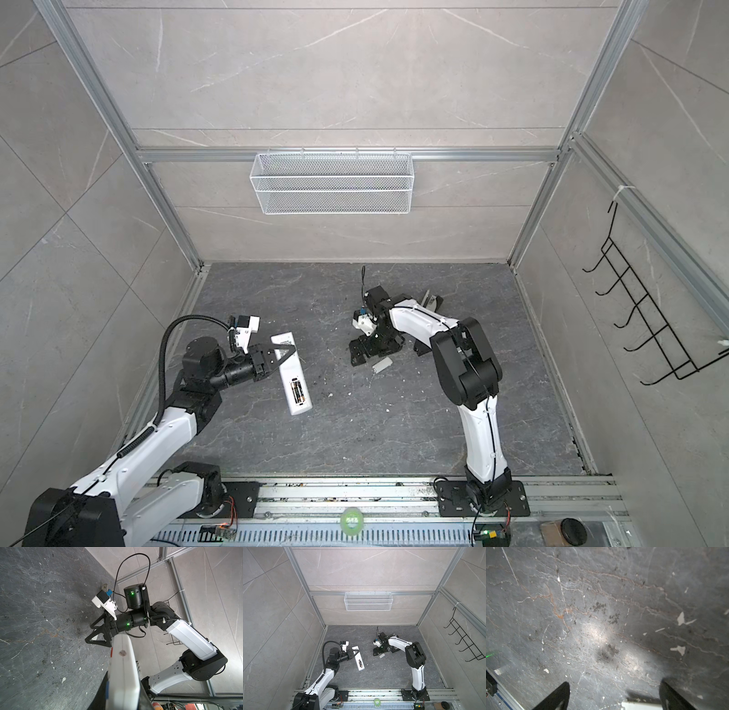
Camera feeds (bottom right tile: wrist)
Question: sideways offset the battery cover located at (642, 709) vs gripper
A rough figure will do.
Answer: Right by 0.03 meters

Question: In the image, to point at the battery cover located at (642, 709), up or down for the end effector?
Answer: Down

